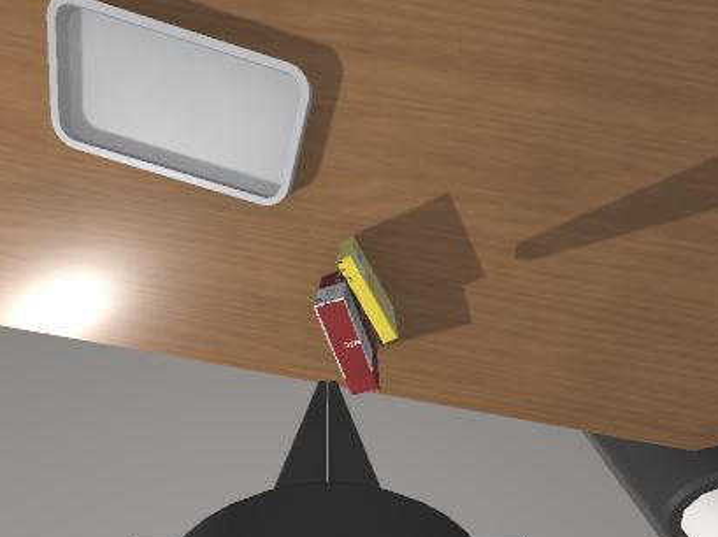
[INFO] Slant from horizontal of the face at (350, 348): 1 degree
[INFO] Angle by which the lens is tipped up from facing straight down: 21 degrees
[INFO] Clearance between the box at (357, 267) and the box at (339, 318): 0.5 cm
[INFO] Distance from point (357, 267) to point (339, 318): 2.9 cm
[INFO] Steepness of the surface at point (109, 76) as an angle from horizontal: 0 degrees
